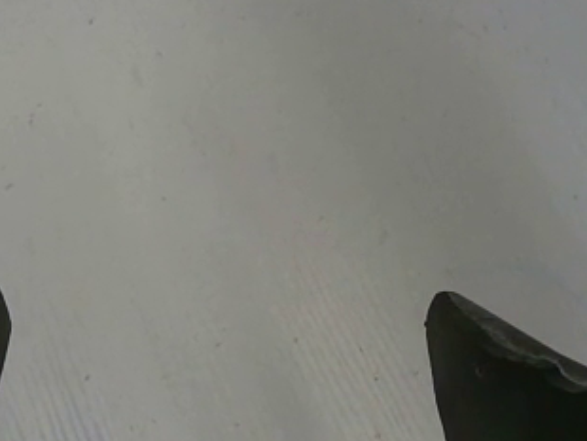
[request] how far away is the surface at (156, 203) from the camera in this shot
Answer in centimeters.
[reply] Depth: 33.5 centimeters.
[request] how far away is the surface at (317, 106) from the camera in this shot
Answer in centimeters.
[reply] Depth: 34.9 centimeters.
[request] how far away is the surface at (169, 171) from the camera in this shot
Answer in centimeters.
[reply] Depth: 33.9 centimeters.
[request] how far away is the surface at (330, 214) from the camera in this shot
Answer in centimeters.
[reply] Depth: 33.7 centimeters.
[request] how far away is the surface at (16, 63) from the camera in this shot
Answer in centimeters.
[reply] Depth: 34.9 centimeters.
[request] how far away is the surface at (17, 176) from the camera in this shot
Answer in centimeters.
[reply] Depth: 33.5 centimeters.
